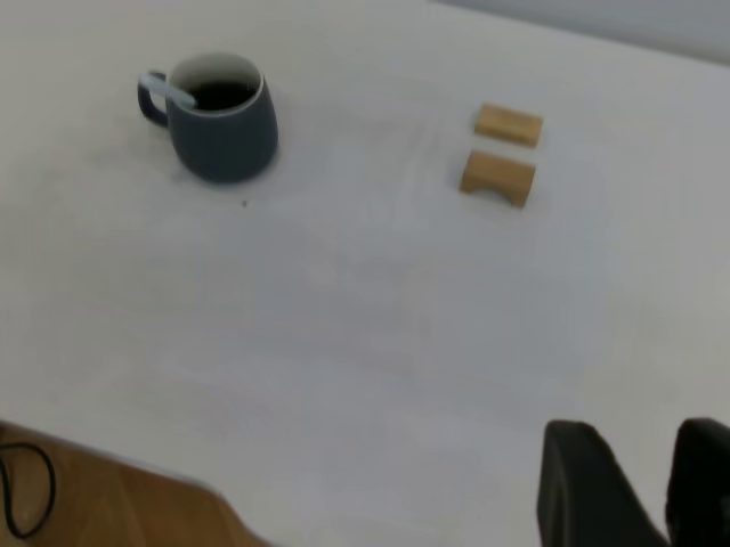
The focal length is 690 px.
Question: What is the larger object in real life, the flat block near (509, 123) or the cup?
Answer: The cup.

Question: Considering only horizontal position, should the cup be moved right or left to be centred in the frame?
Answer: Right.

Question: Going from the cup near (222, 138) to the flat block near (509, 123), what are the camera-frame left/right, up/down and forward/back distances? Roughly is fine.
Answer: 257 mm to the right, 33 mm up, 94 mm forward.

